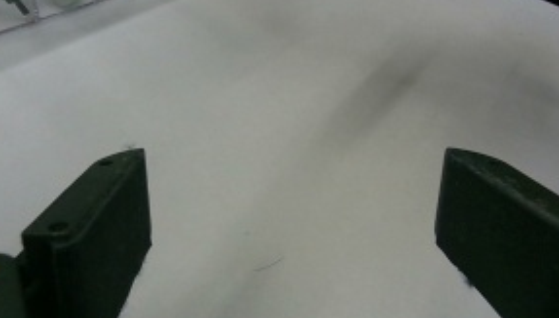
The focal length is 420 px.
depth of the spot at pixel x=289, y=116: 237 mm
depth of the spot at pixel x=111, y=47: 239 mm
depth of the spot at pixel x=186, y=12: 284 mm
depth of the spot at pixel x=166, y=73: 236 mm
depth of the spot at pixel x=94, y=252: 69 mm
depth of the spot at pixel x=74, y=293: 65 mm
